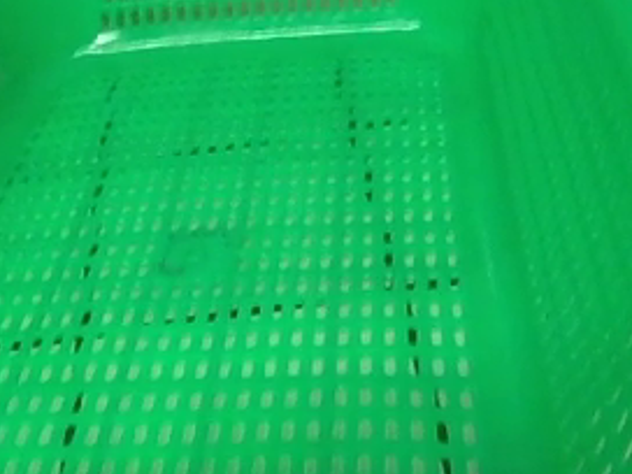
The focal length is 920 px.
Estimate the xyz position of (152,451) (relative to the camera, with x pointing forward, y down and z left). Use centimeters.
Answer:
(23.7, 5.7, 4.3)

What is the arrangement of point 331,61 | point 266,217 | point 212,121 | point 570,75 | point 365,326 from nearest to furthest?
point 570,75 < point 365,326 < point 266,217 < point 212,121 < point 331,61

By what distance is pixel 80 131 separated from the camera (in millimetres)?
380

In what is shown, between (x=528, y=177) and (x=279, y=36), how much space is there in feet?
0.560

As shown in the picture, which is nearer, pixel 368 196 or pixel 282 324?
pixel 282 324

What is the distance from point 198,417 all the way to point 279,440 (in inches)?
0.96

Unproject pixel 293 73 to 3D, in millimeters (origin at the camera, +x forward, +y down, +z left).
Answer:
(395, -69, 10)

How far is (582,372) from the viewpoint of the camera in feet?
0.697

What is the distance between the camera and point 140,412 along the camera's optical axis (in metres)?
0.249

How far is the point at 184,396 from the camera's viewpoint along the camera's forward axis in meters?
0.252

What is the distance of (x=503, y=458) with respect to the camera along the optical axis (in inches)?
8.82

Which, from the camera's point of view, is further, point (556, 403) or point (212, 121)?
point (212, 121)

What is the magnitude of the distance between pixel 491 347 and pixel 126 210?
14.5 centimetres

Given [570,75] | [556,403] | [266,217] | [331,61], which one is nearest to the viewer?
[556,403]

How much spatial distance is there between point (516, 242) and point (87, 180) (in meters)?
0.165

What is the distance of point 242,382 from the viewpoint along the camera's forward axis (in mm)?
254

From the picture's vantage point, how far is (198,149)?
35.8cm

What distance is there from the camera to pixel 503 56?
330mm

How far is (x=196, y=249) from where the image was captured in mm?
307

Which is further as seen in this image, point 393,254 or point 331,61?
point 331,61

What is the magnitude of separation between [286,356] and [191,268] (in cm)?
5.5

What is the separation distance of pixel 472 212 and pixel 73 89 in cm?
19.5

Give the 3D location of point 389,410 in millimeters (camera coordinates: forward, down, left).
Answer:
(241, 46, -19)
